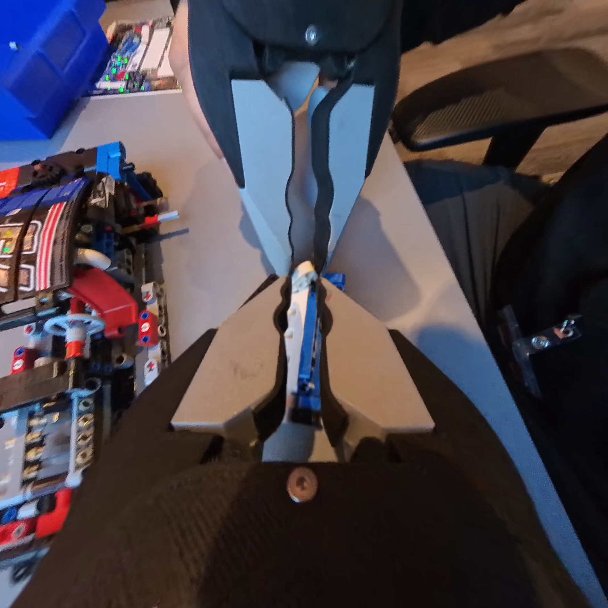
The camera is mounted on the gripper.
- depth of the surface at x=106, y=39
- Seen from the camera, the surface at x=106, y=39 lies at a depth of 325 mm.
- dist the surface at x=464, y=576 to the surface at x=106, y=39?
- As the crow flies, the surface at x=464, y=576 to the surface at x=106, y=39 is 545 mm.
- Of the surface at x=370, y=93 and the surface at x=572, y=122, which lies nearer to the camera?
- Comparing the surface at x=370, y=93 with the surface at x=572, y=122, the nearer to the camera is the surface at x=370, y=93.
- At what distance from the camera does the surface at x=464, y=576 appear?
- From the lens, the surface at x=464, y=576 is about 40 mm away.
